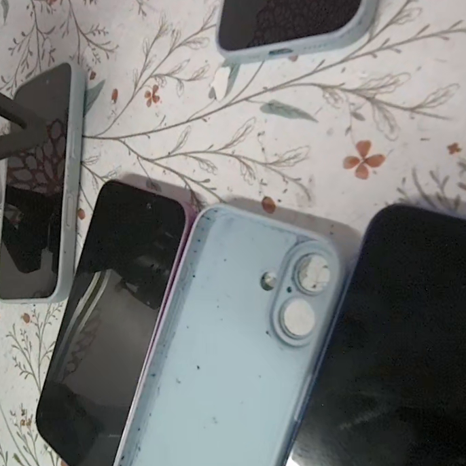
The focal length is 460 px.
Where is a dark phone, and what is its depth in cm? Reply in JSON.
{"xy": [139, 221], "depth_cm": 23.8}
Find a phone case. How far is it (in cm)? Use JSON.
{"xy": [229, 371], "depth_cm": 19.9}
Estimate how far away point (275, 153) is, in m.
0.20
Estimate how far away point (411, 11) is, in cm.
17.6
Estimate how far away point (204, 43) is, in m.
0.24
